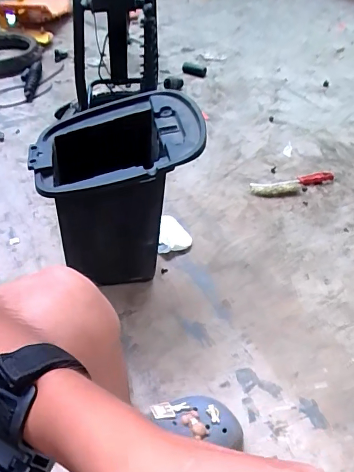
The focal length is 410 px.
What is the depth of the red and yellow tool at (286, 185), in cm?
110.1
